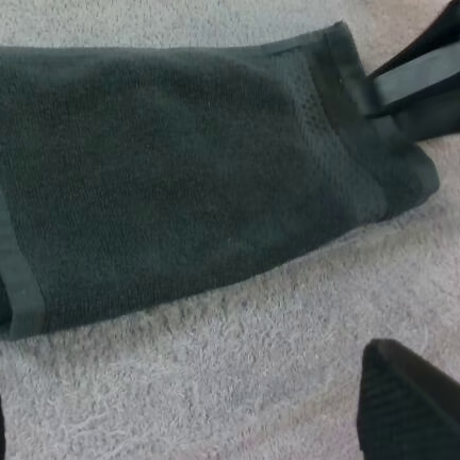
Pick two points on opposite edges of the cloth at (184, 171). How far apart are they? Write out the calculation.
True size ~ 14.0 cm
Edge pixels: (155, 50), (212, 288)
Size in the image = sqrt((212 - 155)**2 + (288 - 50)**2) = 245 px
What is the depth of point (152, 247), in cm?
32.7
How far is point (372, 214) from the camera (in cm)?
40.5
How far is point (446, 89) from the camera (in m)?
0.39
